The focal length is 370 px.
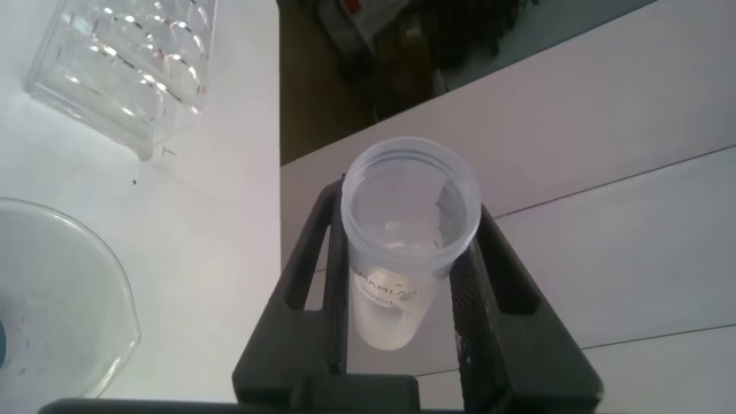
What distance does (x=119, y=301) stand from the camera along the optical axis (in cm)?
23.9

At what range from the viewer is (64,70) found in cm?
22.3

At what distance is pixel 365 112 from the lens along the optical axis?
11.744 ft

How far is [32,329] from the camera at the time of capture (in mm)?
196

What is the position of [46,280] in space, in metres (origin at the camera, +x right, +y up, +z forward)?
(-0.180, -0.039, 0.208)

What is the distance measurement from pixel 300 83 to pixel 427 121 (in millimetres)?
1653

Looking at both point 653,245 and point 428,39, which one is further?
point 428,39

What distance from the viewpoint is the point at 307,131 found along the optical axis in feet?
7.780

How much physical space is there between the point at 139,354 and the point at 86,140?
15.0cm

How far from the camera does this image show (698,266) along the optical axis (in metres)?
0.840

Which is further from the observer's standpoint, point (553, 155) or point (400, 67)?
point (400, 67)

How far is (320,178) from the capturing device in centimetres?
125.6

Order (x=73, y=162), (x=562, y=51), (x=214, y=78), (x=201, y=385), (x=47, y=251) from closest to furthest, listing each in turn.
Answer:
(x=47, y=251)
(x=73, y=162)
(x=201, y=385)
(x=214, y=78)
(x=562, y=51)

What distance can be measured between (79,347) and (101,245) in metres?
0.064

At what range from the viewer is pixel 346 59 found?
3.329 meters

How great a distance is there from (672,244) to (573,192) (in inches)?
9.87

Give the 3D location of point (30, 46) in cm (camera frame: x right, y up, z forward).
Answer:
(-21.8, 10.7, 24.1)

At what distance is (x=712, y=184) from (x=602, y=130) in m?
0.275

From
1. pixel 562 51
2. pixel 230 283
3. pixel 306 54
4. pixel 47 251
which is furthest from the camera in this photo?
pixel 306 54

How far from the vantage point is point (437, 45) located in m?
3.522

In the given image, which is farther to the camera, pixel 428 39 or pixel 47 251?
pixel 428 39

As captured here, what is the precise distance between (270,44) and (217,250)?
360 millimetres

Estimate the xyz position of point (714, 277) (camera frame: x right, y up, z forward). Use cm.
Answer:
(77.3, -14.6, 81.8)
